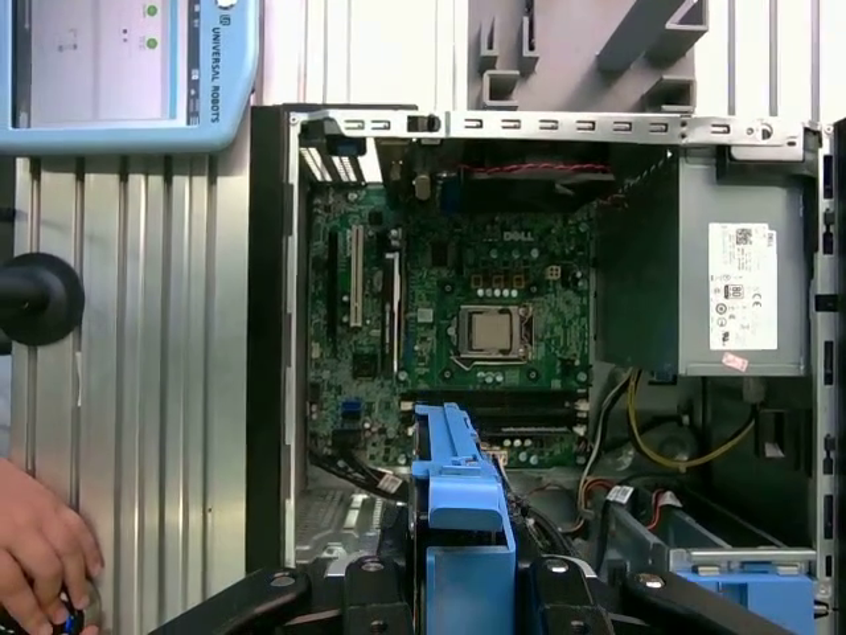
Locate the white sticker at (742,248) in 3D relative to the camera. Output x, y, z in m, where the axes are x right, y down, z forward. (0.197, -0.047, 0.319)
